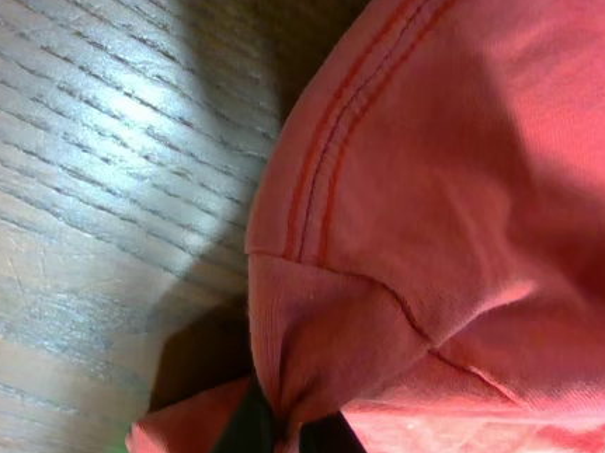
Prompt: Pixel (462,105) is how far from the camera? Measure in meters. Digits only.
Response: 0.110

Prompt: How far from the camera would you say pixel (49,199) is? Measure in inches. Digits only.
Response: 4.5

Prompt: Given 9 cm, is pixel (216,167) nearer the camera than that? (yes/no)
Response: no

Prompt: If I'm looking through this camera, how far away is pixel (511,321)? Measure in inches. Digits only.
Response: 5.7

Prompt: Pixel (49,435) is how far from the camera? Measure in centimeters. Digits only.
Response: 17.3

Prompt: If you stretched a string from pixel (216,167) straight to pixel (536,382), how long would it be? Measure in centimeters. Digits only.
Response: 12.3

